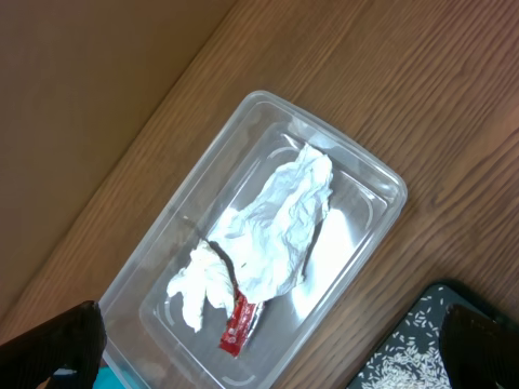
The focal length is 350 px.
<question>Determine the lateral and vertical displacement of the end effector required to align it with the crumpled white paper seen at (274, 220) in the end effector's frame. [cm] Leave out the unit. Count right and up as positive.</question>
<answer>(0.2, -11.3)</answer>
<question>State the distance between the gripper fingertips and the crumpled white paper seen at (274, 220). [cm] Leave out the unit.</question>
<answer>28.4</answer>
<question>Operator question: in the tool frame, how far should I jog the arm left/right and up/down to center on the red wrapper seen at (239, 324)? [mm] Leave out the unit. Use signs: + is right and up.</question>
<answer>(-36, -221)</answer>
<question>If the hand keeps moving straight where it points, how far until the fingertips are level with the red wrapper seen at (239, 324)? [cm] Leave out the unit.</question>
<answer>21.9</answer>
